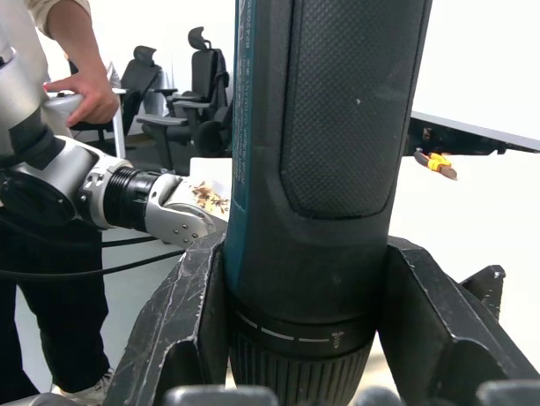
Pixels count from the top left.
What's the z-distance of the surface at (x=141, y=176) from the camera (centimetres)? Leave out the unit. 28.4
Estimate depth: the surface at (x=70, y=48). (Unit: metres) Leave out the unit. 0.592
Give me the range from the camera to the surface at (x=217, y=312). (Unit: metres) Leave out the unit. 0.069
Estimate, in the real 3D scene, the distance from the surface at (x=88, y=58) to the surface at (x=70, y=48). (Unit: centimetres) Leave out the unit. 3.5
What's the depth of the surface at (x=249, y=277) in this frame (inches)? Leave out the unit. 2.9
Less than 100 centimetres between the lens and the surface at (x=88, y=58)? Yes
